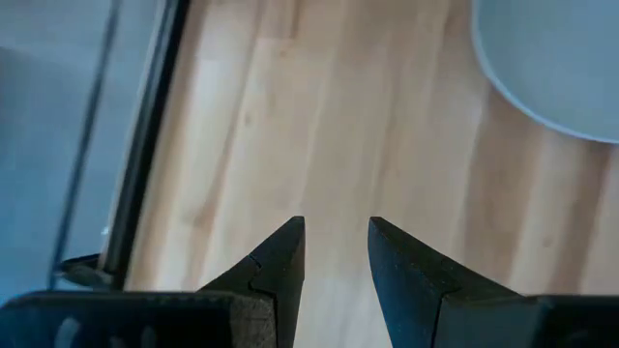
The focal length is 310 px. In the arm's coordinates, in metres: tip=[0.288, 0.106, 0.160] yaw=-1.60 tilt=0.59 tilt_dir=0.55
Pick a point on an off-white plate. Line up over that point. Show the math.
Off-white plate: at (560, 67)
Spot straight below the gripper: (393, 224)
Error right in the image ≈ 0.129 m
Error up in the image ≈ 0.118 m
Image right, in the arm's axes = (cos(yaw), sin(yaw)) = (cos(-1.60), sin(-1.60)) = (-0.029, -1.000)
Image up, in the arm's axes = (-sin(yaw), cos(yaw)) = (1.000, -0.029)
Move = error right * image right + error up * image up = 0.129 * (-0.029, -1.000) + 0.118 * (1.000, -0.029) = (0.114, -0.132) m
Target = tip + move = (0.288, 0.106) + (0.114, -0.132) = (0.402, -0.026) m
Length of the move = sqrt(0.114^2 + (-0.132)^2) = 0.174 m
Already lined up (within 0.02 m)? 0.174 >= 0.02, so no
